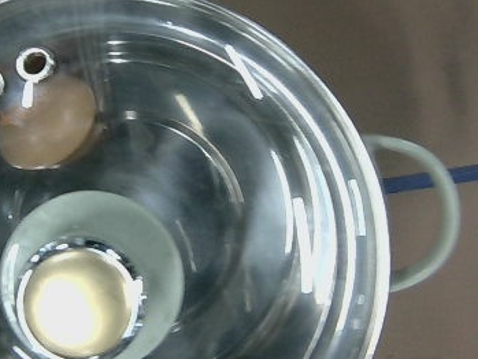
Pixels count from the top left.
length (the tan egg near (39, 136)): 5.8 centimetres.
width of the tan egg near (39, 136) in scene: 3.9 centimetres.
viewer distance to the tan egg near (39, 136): 33.0 centimetres.
